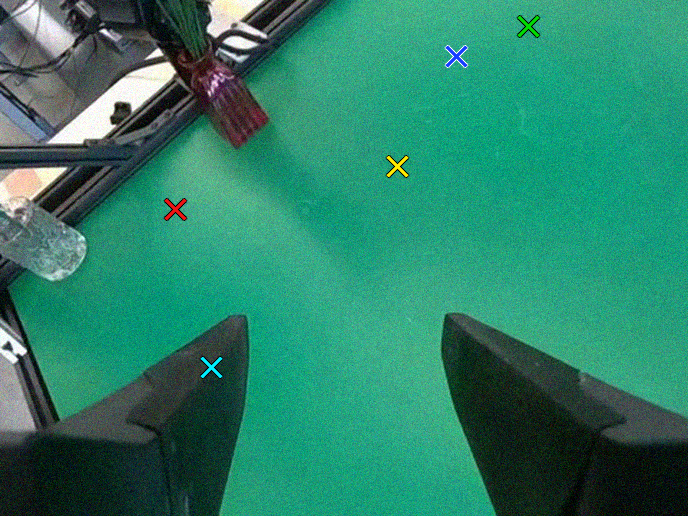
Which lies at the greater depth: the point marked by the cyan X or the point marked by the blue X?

point marked by the blue X

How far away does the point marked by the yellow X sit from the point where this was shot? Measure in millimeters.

452

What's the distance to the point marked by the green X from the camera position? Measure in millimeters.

486

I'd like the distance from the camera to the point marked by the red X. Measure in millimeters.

513

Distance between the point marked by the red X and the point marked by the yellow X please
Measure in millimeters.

251

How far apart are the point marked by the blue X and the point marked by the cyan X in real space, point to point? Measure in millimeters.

497

